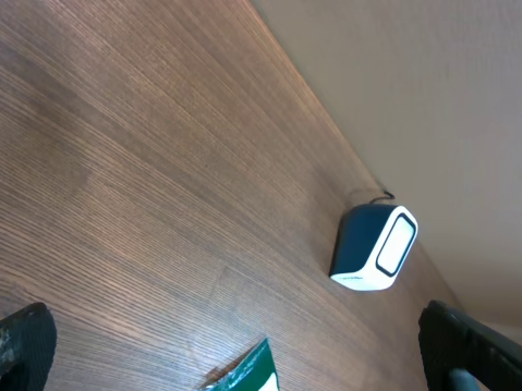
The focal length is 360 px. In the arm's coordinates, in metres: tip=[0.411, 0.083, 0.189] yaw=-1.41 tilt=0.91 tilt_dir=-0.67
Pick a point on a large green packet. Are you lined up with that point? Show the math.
Large green packet: pixel (244, 375)
Going straight down, the gripper lands at: (33, 266)
Offset right in the picture ≈ 0.207 m
Offset up in the picture ≈ -0.125 m
Picture right, in the arm's axes = (cos(yaw), sin(yaw)) = (cos(-1.41), sin(-1.41)) = (0.160, -0.987)
Picture up, in the arm's axes = (-sin(yaw), cos(yaw)) = (0.987, 0.160)
Move = offset right × picture right + offset up × picture up = 0.207 × (0.160, -0.987) + (-0.125) × (0.987, 0.160) = (-0.090, -0.224) m
Goal = tip + move = (0.411, 0.083) + (-0.090, -0.224) = (0.321, -0.141) m
Length of the move = √((-0.090)² + (-0.224)²) = 0.241 m
Lined up (within 0.02 m)? 0.241 ≥ 0.02, so no
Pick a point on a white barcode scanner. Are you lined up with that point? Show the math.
White barcode scanner: pixel (377, 230)
Going straight down, the gripper lands at: (33, 266)
Offset right in the picture ≈ 0.388 m
Offset up in the picture ≈ 0.029 m
Picture right, in the arm's axes = (cos(yaw), sin(yaw)) = (cos(-1.41), sin(-1.41)) = (0.160, -0.987)
Picture up, in the arm's axes = (-sin(yaw), cos(yaw)) = (0.987, 0.160)
Move = offset right × picture right + offset up × picture up = 0.388 × (0.160, -0.987) + 0.029 × (0.987, 0.160) = (0.091, -0.378) m
Goal = tip + move = (0.411, 0.083) + (0.091, -0.378) = (0.502, -0.295) m
Length of the move = √(0.091² + (-0.378)²) = 0.389 m
Lined up (within 0.02 m)? 0.389 ≥ 0.02, so no
